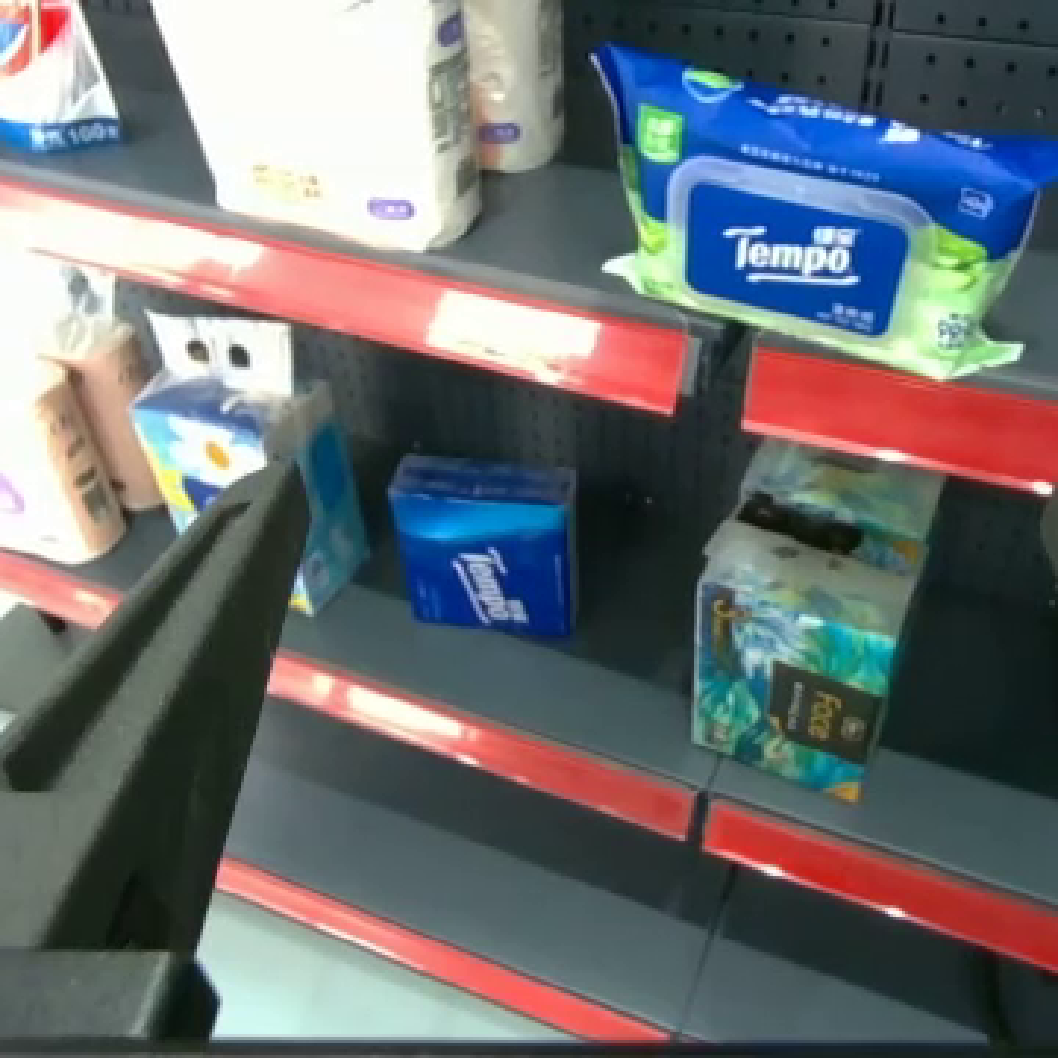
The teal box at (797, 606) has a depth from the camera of 61.4cm.
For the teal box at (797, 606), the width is 13.3cm.
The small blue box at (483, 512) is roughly 15.0cm across.
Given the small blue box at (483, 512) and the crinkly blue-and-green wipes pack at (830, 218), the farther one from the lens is the small blue box.
